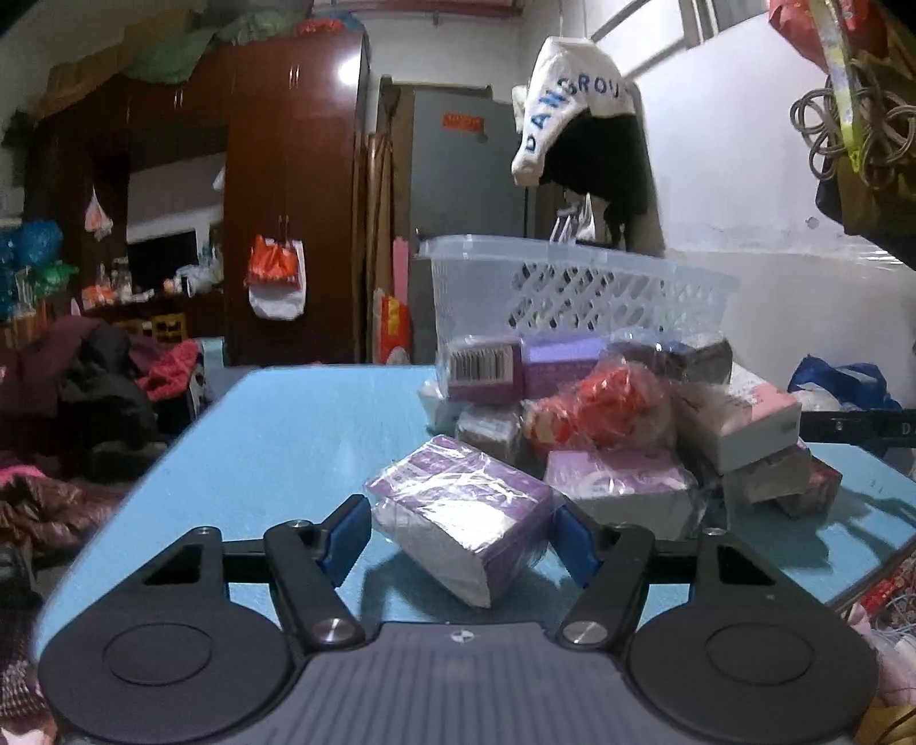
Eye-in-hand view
### What's the purple tissue pack at <458, 516>'s width, in meters? Just the number.
0.059

### Determine whether the blue table at <298, 424> or the red bag at <601, 407> is closer to the camera.
red bag

### What distance is the purple tissue pack at <458, 516> from the camera at, in meters? Just the number.
0.130

